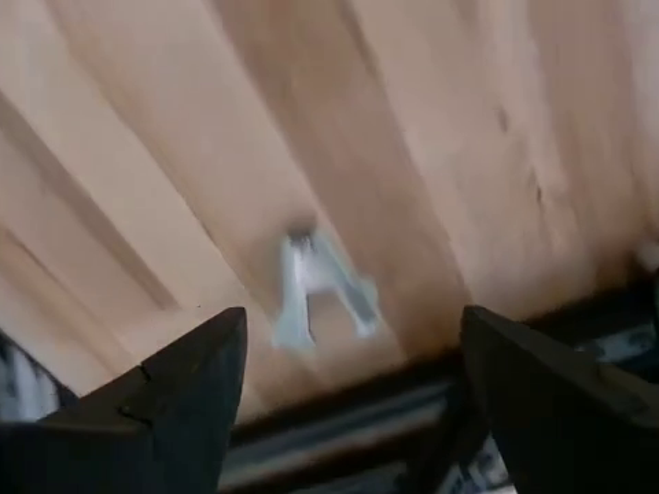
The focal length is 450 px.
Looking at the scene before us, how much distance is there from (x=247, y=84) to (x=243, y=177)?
38mm

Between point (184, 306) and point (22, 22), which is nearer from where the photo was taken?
point (22, 22)

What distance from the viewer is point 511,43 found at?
16.3cm

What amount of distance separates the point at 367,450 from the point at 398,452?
0.018 metres

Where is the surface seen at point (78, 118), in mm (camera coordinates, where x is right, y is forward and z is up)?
(-99, 170, 51)

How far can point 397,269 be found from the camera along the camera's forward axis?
0.693 ft

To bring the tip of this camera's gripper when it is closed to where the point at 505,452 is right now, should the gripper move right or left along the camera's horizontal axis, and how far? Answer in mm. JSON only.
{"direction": "right", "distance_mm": 27}

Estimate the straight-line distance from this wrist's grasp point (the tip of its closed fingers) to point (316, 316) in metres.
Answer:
0.116

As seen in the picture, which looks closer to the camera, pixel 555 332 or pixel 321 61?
pixel 321 61

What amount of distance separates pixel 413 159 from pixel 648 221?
0.114m

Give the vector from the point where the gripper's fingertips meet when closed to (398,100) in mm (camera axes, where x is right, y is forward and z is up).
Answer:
(19, 63, 75)

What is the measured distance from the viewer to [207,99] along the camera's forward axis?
16.9 centimetres

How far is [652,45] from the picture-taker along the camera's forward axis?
16.5 centimetres

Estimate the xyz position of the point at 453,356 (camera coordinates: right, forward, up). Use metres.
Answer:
(0.066, 0.237, -0.058)

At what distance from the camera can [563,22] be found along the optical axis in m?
0.160

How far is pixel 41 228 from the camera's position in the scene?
194 millimetres

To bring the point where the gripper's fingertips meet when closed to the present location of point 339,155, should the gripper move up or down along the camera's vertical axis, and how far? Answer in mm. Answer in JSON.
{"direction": "up", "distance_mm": 56}

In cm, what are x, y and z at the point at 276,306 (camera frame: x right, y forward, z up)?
(-2.6, 22.0, -3.0)

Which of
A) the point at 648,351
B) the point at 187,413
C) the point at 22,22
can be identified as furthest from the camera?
the point at 648,351

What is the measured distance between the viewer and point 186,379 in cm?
6.8

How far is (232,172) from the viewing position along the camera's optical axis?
18.4 cm

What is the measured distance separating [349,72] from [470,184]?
2.76 inches

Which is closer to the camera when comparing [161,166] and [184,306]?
[161,166]

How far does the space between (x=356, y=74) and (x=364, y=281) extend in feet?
0.311

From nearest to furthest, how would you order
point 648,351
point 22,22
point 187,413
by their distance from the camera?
point 187,413 < point 22,22 < point 648,351

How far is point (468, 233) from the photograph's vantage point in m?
0.203
